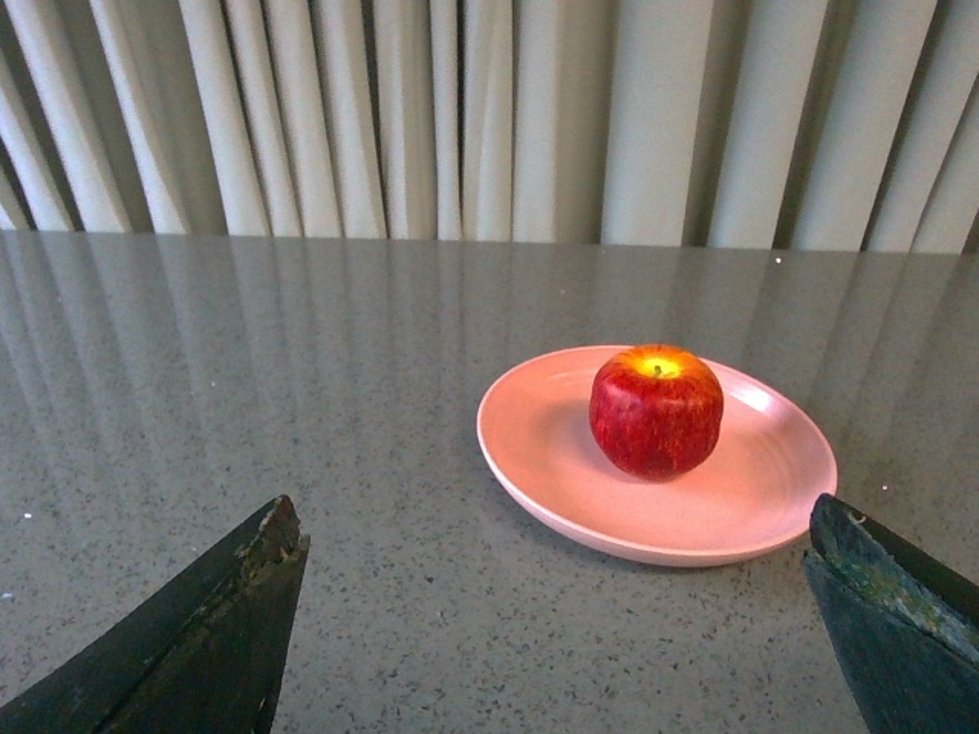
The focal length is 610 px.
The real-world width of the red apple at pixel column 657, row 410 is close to 6.8 cm.
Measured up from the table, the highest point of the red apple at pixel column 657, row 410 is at 6.8 cm.
